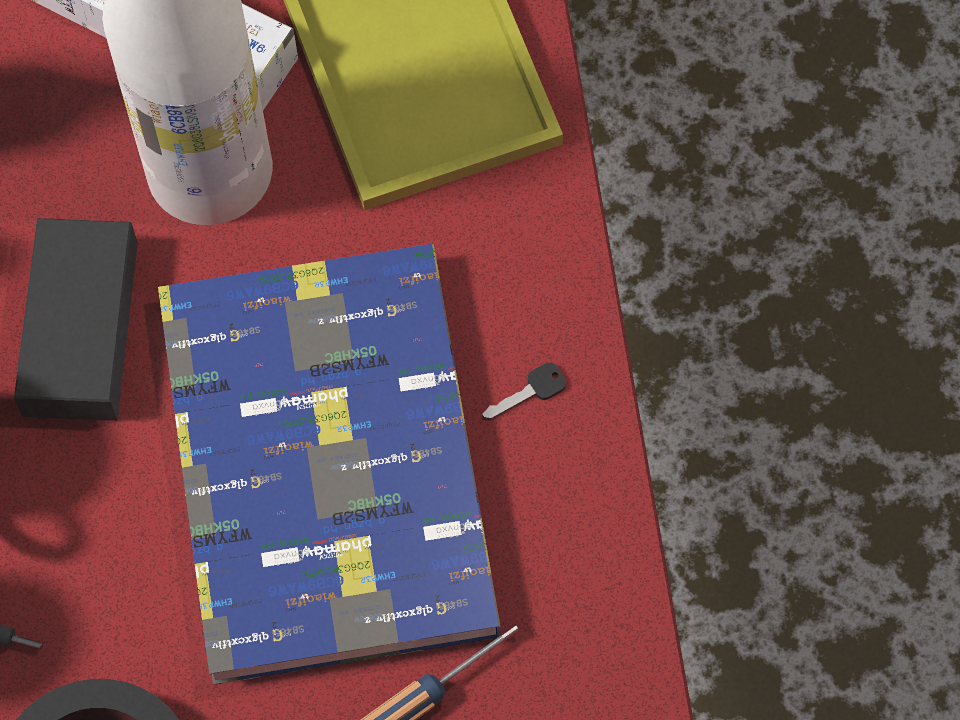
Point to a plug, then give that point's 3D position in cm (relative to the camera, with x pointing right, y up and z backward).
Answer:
[11, 638], at (-26.2, -15.6, -164.2)

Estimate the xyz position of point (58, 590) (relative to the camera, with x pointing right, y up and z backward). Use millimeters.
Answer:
(-239, -130, -1660)

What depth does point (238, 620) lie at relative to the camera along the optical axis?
1628mm

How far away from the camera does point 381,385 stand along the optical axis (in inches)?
66.22

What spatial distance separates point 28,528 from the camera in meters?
1.675

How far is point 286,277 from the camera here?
171.0cm

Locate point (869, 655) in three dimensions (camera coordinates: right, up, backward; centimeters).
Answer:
(33.7, -25.6, -253.6)

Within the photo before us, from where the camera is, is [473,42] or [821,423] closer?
[473,42]

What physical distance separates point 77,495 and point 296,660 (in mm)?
166

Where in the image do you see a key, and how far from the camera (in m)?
[535,386], 1.699 m

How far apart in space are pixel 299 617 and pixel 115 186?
0.304m

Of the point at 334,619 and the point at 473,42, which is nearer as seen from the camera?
the point at 334,619

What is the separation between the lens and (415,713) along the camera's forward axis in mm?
1613

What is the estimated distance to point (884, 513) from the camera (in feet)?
8.487

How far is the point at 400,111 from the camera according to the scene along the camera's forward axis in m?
1.772

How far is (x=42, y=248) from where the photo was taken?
1.711 meters

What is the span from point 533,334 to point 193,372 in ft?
0.654

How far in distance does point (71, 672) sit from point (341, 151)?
0.356 m

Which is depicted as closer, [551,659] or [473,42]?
[551,659]
